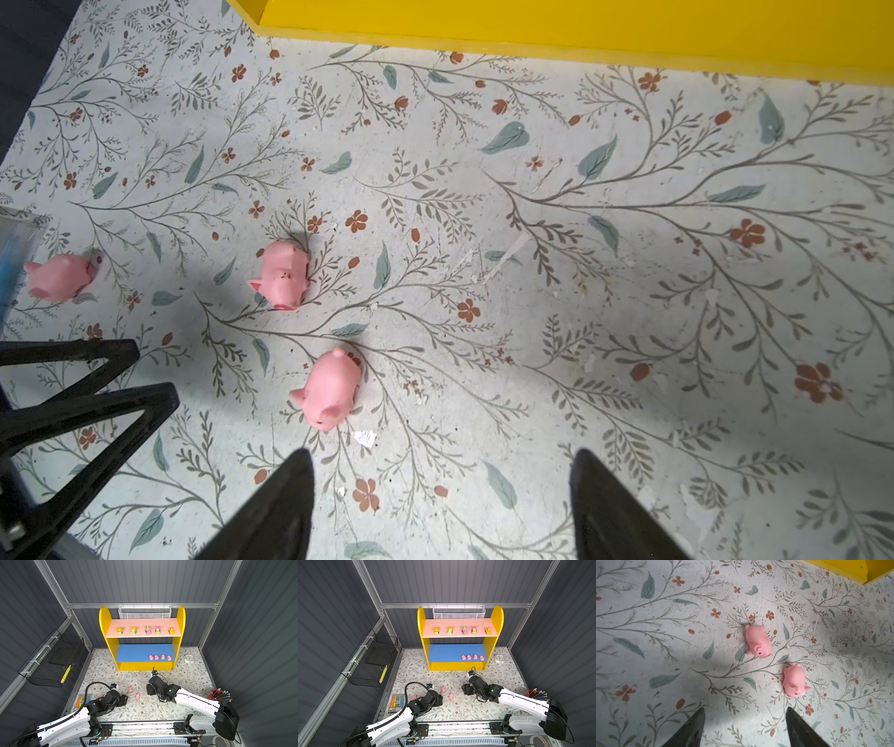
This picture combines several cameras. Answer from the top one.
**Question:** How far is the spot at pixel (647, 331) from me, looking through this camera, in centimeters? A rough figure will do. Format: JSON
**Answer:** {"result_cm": 21}

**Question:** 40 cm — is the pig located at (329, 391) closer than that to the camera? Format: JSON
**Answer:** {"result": true}

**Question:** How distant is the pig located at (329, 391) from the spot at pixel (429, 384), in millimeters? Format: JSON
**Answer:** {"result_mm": 61}

